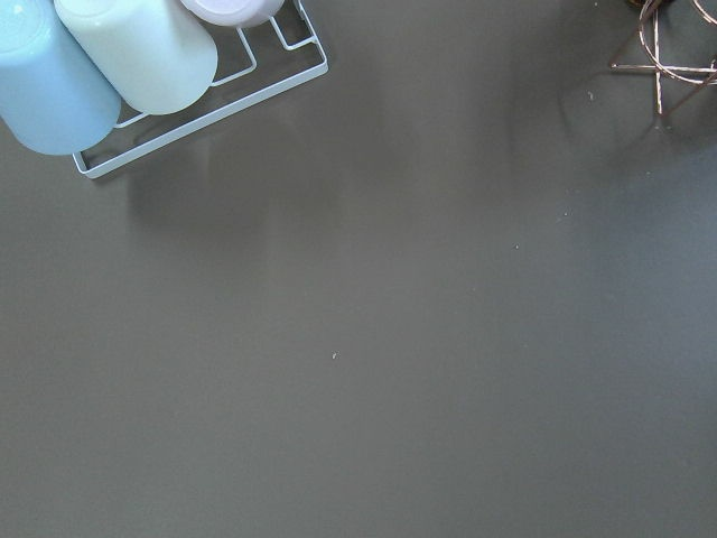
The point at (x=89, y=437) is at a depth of 41.4 cm.
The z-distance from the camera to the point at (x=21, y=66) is 29.3 cm.
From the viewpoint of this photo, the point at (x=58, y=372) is 42.2 cm away.
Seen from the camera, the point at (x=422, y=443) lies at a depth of 40.4 cm.
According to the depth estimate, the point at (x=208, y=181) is 44.3 cm from the camera.
